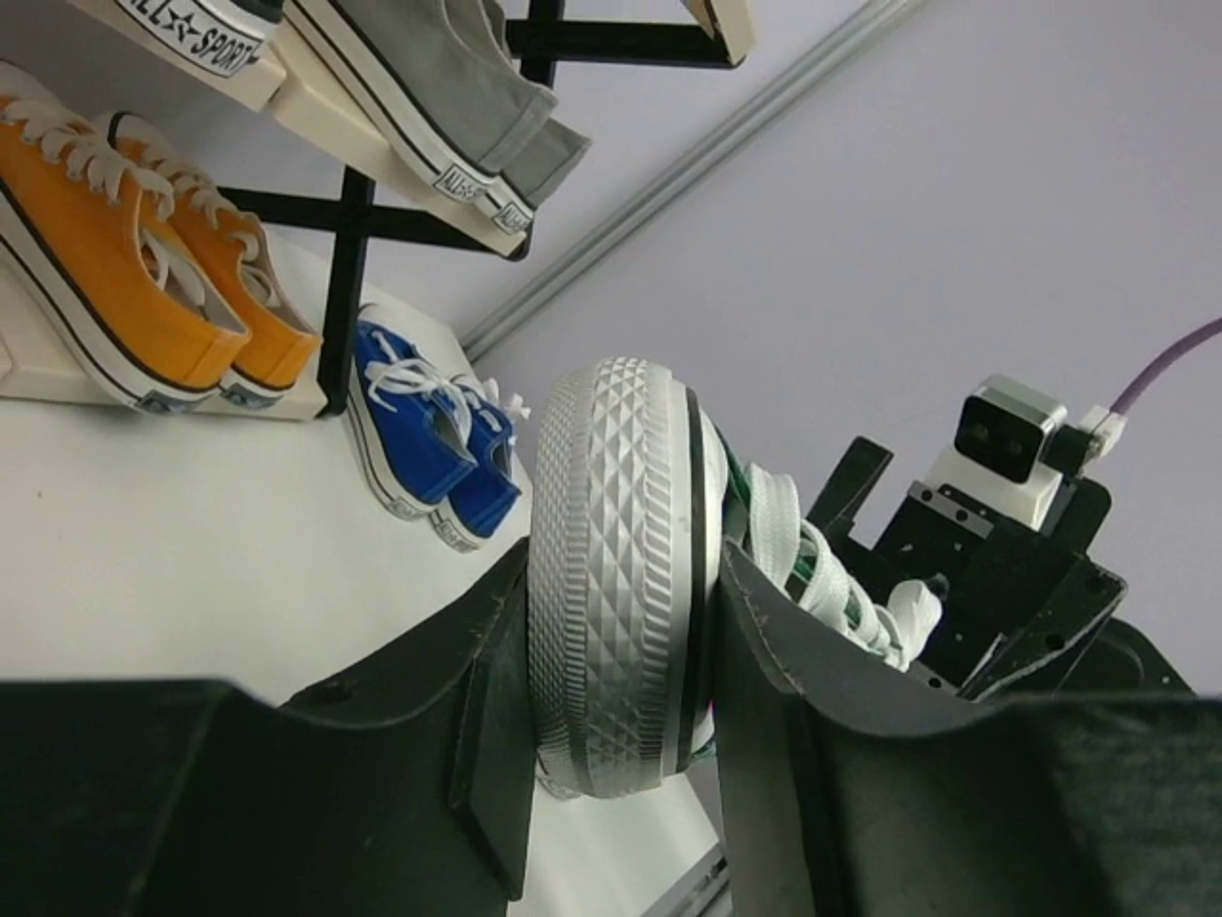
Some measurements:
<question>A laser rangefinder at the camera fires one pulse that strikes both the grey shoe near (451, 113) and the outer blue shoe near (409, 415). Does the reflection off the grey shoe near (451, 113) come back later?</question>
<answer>No</answer>
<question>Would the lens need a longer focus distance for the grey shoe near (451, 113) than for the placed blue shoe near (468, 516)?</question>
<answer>No</answer>
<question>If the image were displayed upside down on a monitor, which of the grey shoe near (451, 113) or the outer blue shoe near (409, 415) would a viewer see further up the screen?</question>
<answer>The outer blue shoe</answer>
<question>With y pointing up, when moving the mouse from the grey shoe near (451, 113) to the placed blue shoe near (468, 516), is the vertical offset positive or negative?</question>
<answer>Negative</answer>
